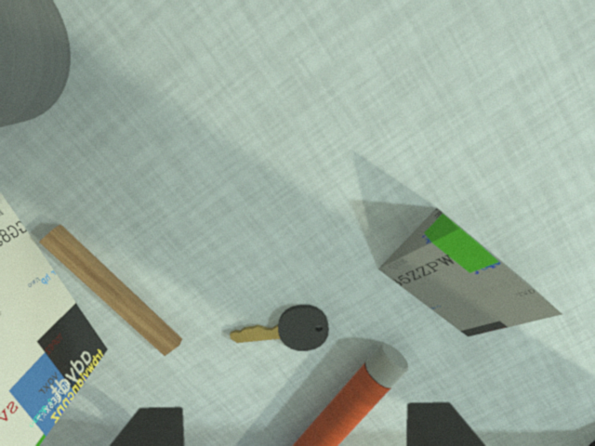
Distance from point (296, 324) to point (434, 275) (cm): 7.5
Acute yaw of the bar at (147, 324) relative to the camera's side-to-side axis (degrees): 51
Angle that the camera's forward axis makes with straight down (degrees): 20
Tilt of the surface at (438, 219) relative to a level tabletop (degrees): 90
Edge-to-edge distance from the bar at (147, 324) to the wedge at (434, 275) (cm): 11.2
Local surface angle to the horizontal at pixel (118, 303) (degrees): 0
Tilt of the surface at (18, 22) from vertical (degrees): 3
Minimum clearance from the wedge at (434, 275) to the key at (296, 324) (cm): 3.7
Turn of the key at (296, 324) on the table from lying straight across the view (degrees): 2
